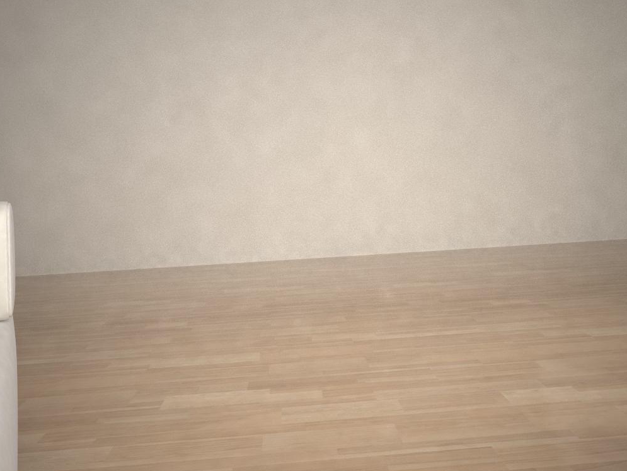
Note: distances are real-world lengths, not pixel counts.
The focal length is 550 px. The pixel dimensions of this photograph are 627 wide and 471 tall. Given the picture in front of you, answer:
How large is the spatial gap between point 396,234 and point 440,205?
400mm

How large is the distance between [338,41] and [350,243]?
5.00 feet

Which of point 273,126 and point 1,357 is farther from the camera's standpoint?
point 273,126

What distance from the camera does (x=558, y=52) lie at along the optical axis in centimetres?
409

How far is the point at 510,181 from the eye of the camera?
13.7 ft

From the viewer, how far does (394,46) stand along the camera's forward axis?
4.03 m

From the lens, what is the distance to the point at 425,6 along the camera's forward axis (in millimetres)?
4009

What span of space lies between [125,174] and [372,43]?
2.08 meters

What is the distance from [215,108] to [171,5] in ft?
2.75

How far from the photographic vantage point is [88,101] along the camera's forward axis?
3958 mm

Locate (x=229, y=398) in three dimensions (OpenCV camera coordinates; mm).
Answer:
(-230, 441, 1604)

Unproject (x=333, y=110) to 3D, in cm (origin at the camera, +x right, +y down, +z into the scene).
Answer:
(15, -93, 406)

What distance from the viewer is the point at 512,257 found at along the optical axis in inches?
145

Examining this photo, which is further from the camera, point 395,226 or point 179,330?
point 395,226

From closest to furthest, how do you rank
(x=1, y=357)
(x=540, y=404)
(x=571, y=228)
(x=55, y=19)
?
1. (x=1, y=357)
2. (x=540, y=404)
3. (x=55, y=19)
4. (x=571, y=228)

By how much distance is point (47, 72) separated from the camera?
392cm

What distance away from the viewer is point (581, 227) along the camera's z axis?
13.9 feet

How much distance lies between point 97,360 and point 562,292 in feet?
6.61

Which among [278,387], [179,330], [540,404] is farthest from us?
[179,330]

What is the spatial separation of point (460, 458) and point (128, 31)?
373 cm

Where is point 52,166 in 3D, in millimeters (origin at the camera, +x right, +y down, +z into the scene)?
(-1897, -503, 3993)

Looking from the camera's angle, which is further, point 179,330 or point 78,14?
point 78,14

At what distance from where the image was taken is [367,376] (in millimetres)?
1715
